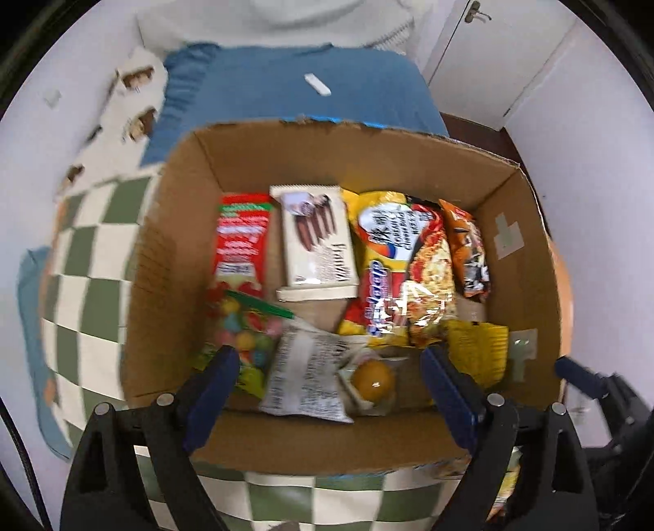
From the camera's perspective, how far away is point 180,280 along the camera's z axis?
0.19m

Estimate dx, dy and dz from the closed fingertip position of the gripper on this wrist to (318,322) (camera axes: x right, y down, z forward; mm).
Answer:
(-9, 10, 100)

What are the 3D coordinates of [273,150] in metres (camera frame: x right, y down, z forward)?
(-0.050, -0.111, 0.202)

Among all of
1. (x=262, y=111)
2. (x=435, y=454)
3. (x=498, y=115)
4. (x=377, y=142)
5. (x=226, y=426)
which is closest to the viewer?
(x=435, y=454)

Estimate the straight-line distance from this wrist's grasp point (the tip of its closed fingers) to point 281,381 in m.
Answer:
0.09

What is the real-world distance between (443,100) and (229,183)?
1.77 m

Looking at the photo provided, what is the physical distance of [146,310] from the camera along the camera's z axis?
0.14 m

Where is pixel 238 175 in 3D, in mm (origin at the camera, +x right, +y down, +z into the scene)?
(-92, -100, 231)

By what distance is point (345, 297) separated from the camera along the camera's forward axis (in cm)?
22.9

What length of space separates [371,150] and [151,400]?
269 millimetres

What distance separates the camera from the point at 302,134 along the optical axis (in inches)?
7.33

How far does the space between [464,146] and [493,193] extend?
8.8 centimetres

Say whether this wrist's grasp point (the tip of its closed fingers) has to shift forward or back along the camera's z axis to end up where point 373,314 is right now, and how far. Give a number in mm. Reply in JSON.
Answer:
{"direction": "forward", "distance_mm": 78}

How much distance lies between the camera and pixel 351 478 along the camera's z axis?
0.675ft

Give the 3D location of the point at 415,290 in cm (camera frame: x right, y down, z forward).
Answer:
(7.6, 1.4, 21.1)

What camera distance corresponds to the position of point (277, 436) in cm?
15.2

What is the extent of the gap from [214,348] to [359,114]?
0.86 metres

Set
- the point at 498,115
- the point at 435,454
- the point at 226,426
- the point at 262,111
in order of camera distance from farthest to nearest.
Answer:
1. the point at 498,115
2. the point at 262,111
3. the point at 226,426
4. the point at 435,454

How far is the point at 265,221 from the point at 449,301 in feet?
0.64

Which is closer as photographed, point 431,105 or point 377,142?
point 377,142

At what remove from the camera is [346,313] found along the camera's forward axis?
0.757 feet

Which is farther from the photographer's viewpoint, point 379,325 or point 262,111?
point 262,111

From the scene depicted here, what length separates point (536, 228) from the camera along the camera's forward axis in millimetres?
176

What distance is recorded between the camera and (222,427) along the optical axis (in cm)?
15.4

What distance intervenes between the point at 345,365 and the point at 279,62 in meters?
1.19

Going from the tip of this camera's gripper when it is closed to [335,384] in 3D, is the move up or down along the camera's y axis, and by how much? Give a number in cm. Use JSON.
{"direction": "down", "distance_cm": 5.0}

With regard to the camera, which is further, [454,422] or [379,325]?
[379,325]
